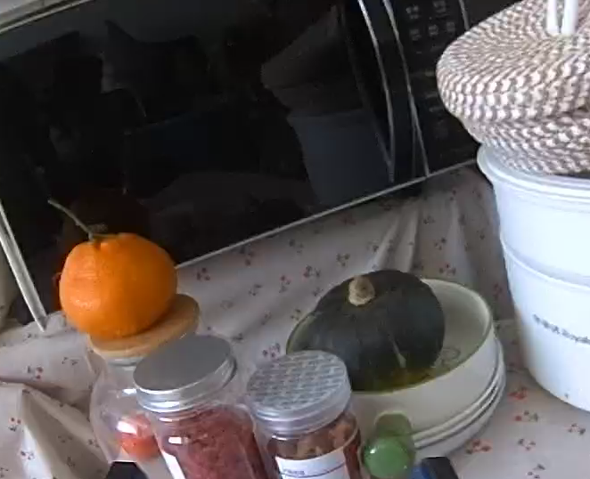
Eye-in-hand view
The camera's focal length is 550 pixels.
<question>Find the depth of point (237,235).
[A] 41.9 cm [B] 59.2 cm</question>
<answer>[B] 59.2 cm</answer>
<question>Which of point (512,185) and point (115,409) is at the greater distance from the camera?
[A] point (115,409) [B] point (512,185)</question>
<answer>[A] point (115,409)</answer>
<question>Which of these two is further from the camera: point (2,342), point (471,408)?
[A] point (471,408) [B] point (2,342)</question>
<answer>[B] point (2,342)</answer>
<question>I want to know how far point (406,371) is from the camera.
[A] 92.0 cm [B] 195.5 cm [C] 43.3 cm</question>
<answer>[C] 43.3 cm</answer>
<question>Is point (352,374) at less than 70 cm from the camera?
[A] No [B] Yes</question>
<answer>[B] Yes</answer>
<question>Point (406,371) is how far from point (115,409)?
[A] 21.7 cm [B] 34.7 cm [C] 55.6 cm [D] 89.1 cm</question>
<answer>[A] 21.7 cm</answer>
